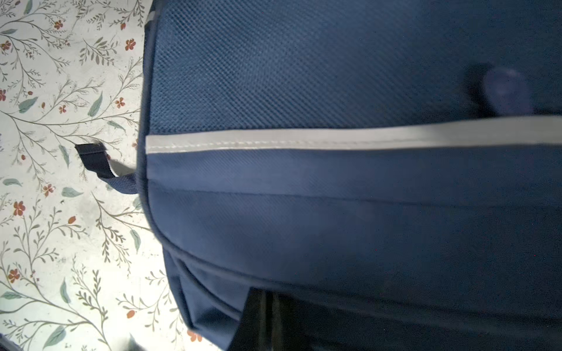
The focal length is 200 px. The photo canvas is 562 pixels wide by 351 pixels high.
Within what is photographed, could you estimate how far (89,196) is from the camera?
24.7 centimetres

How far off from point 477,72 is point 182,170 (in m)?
0.111

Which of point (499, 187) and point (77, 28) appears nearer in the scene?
point (499, 187)

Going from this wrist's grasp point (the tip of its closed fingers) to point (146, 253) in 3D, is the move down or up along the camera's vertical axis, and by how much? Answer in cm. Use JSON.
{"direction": "down", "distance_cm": 3.9}

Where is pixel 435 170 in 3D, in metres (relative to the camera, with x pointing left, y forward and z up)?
(-0.053, 0.064, 0.000)

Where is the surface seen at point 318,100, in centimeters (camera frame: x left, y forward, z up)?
(-1.7, 7.1, 2.4)

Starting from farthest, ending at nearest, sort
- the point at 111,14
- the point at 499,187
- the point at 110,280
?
the point at 111,14
the point at 110,280
the point at 499,187

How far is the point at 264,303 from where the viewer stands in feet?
0.236

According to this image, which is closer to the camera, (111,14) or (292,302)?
(292,302)

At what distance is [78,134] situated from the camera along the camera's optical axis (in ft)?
0.859

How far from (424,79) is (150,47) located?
0.373 ft

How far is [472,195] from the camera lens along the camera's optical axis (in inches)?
2.52

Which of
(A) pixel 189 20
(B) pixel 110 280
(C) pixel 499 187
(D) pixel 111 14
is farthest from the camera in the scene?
(D) pixel 111 14

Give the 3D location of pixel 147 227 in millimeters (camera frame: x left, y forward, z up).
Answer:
(146, 233, -63)

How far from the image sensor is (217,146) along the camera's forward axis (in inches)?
3.12

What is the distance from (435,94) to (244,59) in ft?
0.225

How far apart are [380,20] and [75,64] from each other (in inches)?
15.34

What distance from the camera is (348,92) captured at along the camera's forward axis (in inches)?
2.73

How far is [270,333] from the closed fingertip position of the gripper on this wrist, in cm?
3.0

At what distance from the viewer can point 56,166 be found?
25.9cm

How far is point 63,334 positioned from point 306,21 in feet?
1.231

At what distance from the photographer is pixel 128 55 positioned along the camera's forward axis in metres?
0.269

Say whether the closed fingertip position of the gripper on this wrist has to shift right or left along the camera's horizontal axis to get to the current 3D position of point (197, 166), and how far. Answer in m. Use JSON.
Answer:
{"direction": "left", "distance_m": 0.031}

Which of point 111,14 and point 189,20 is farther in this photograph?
point 111,14

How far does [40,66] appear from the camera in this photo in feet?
0.937

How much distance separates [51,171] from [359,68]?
37.3cm

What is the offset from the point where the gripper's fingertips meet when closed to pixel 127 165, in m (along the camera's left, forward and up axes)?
(0.179, 0.153, 0.057)
